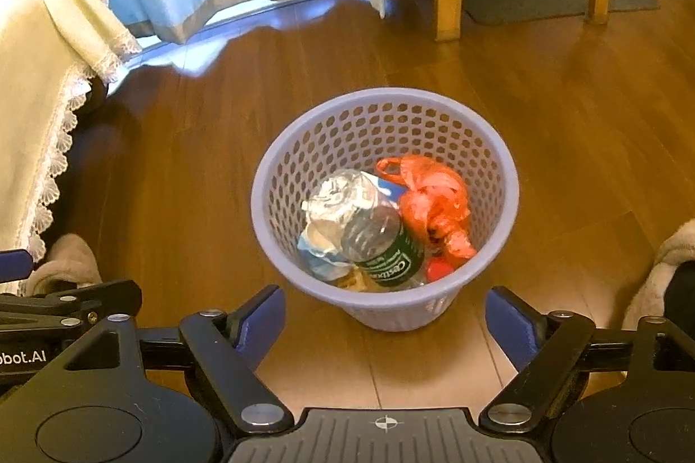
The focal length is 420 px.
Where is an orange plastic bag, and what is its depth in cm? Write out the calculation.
Location: (435, 210)
Edges: (404, 221), (466, 188)
Size in the image = sqrt((466 - 404)^2 + (221 - 188)^2) = 70 px
Physical size: about 6.6 cm
Depth = focal length * physical size / size in the image = 420 * 6.6 / 70 = 39.6 cm
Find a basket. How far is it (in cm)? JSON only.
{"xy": [350, 131], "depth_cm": 48.0}
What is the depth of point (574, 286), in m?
0.51
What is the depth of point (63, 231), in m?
0.64
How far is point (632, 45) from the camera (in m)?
0.79
